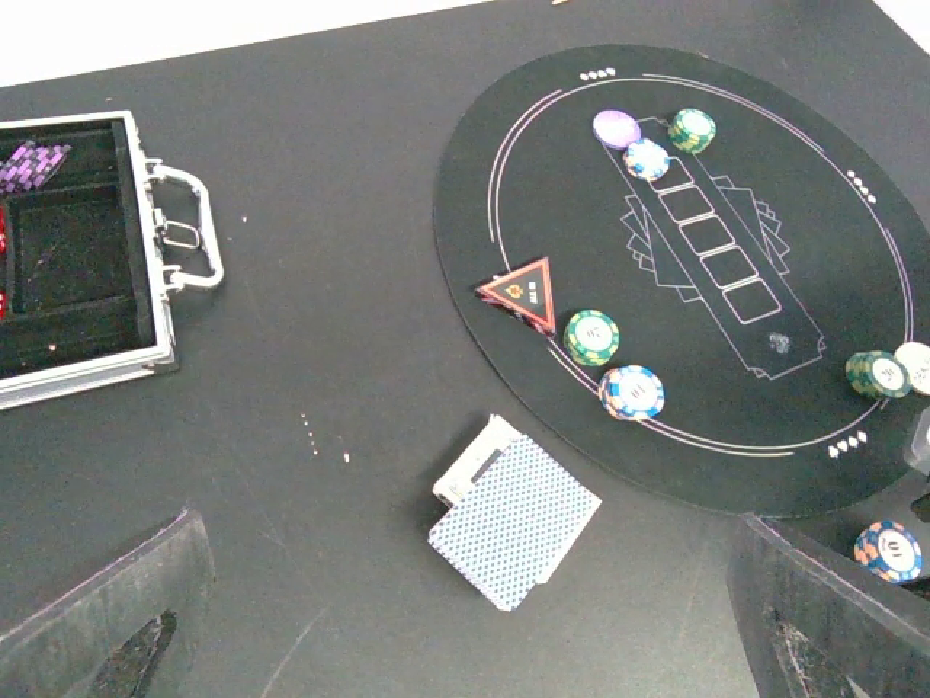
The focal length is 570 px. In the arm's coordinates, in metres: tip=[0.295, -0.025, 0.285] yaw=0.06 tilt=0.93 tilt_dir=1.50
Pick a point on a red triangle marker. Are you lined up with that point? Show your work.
Red triangle marker: at (523, 291)
Going straight down, the gripper lands at: (394, 616)
Gap right in the image ~ 0.083 m
Gap up in the image ~ 0.227 m
Image right, in the arm's axes = (cos(yaw), sin(yaw)) = (cos(0.06), sin(0.06)) = (0.998, 0.060)
Image up, in the arm's axes = (-sin(yaw), cos(yaw)) = (-0.060, 0.998)
Move = gap right * image right + gap up * image up = 0.083 * (0.998, 0.060) + 0.227 * (-0.060, 0.998) = (0.069, 0.232) m
Goal = tip + move = (0.295, -0.025) + (0.069, 0.232) = (0.364, 0.207) m
Distance to move = sqrt(0.069**2 + 0.232**2) = 0.242 m
Lined up (within 0.02 m)? 0.242 >= 0.02, so no
